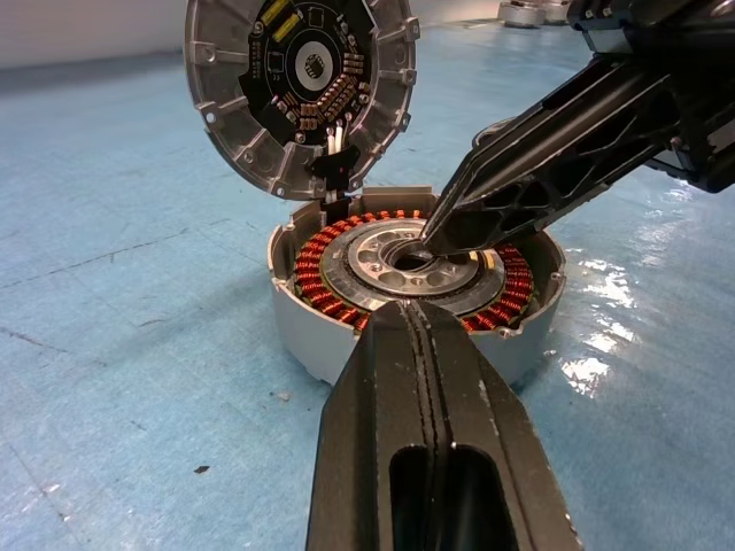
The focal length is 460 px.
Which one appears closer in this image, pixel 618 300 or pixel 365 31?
pixel 365 31

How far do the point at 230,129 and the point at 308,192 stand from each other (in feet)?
0.123

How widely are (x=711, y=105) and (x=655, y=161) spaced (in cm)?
2.4

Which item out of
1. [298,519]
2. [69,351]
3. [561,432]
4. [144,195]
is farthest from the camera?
[144,195]

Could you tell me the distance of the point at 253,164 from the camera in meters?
0.150

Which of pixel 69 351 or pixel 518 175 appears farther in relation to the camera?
pixel 69 351

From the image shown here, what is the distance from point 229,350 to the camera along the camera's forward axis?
0.502 ft

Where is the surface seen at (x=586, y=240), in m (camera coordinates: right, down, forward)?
(0.108, -0.017, 0.219)

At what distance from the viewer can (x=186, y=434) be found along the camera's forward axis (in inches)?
4.94

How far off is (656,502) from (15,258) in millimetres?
250

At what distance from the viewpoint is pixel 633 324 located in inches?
6.62

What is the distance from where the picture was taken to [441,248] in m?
0.140

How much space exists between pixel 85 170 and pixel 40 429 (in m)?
0.203

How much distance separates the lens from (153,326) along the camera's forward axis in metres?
0.162

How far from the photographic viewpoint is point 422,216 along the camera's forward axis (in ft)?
0.588

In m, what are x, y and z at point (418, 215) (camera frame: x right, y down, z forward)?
(0.020, -0.024, 0.176)

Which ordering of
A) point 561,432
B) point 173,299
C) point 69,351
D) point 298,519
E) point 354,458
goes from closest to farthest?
point 354,458, point 298,519, point 561,432, point 69,351, point 173,299

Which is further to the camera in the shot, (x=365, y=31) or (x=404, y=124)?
(x=404, y=124)

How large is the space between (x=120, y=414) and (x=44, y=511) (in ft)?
0.094

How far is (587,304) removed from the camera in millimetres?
178

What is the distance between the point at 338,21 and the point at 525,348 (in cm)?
12.4

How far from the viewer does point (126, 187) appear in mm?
258

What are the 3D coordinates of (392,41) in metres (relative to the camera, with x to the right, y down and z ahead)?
(0.010, -0.086, 0.164)
